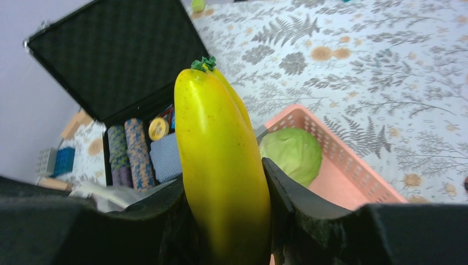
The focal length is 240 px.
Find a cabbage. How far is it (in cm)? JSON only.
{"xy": [290, 146], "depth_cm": 32.6}
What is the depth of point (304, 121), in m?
0.38
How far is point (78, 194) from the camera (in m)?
0.21
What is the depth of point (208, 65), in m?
0.09
